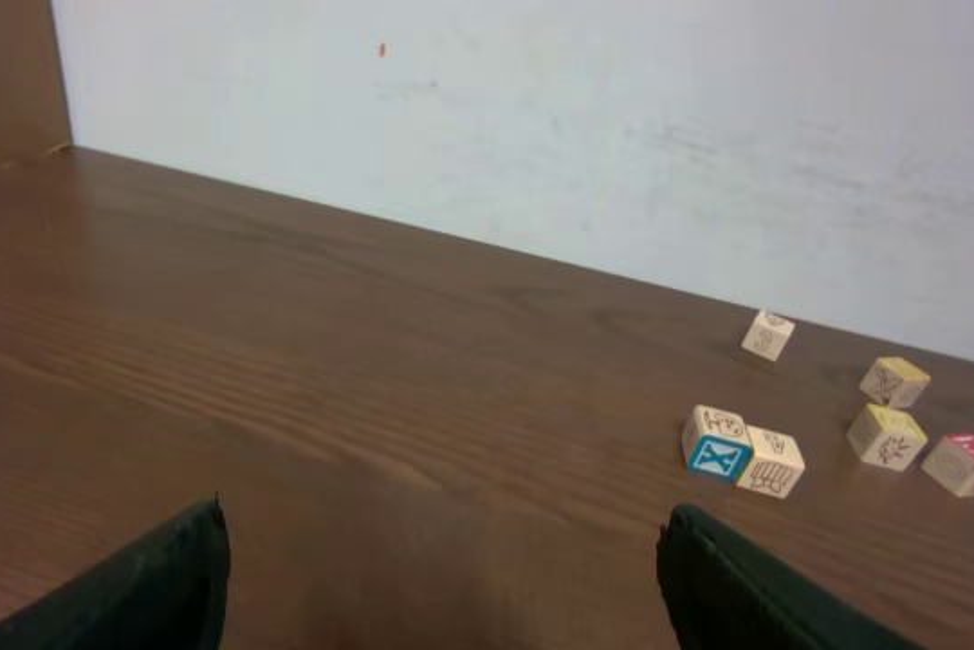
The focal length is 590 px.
Sweeping the small cream wooden alphabet cube at <888, 439> closer to the blue-lettered block at <716, 441>: fingers go on which side of the small cream wooden alphabet cube at <888, 439>, left or right, in the camera view?
right
Hit the small cream wooden alphabet cube at <888, 439> sideways toward the nearest side edge of the frame. Which way is that, left or right?
right
Judged from the camera's view, is the sentence 'the blue-lettered block at <716, 441> is not on the gripper's right' false or true?
false
